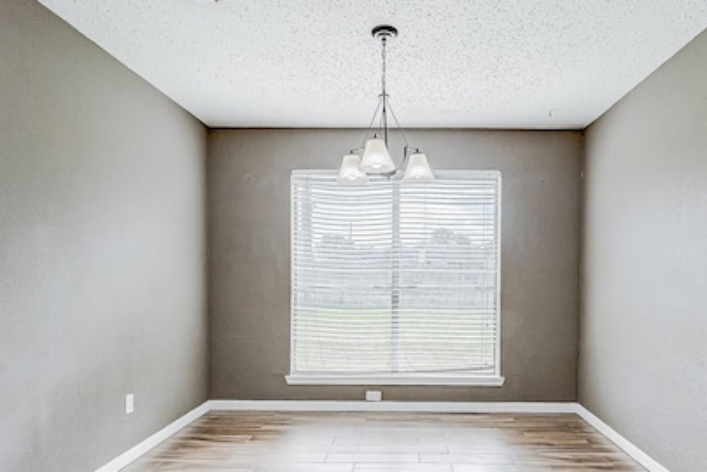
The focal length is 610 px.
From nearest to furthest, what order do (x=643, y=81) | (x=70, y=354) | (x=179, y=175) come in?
(x=70, y=354), (x=643, y=81), (x=179, y=175)

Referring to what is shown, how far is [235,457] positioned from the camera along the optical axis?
4116mm

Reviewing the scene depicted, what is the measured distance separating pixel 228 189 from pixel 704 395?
4.21 m

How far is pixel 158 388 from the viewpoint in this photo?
4.55 m

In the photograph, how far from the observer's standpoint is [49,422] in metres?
3.20

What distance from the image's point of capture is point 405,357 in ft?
18.3

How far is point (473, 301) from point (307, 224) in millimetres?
1693

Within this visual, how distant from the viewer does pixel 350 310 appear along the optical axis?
567cm

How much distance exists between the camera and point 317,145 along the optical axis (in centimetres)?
572

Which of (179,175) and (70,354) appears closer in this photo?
(70,354)

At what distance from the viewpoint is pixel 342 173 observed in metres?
3.60

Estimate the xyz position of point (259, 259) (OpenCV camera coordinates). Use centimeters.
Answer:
(-85, 23, 570)

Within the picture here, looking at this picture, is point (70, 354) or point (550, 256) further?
point (550, 256)

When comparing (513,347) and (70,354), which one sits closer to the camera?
(70,354)

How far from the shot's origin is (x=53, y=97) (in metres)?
3.38

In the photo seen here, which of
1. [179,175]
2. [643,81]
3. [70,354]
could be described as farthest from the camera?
[179,175]

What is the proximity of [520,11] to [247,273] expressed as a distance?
3.47 meters

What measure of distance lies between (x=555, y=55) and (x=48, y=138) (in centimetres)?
287

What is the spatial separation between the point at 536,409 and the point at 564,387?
1.10 ft

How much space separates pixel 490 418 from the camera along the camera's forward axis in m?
5.17

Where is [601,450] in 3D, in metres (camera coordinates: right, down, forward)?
(1.77, 1.53, 4.16)

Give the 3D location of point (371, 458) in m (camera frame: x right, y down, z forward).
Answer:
(0.12, 1.50, 4.00)

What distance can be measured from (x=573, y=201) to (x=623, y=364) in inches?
68.6
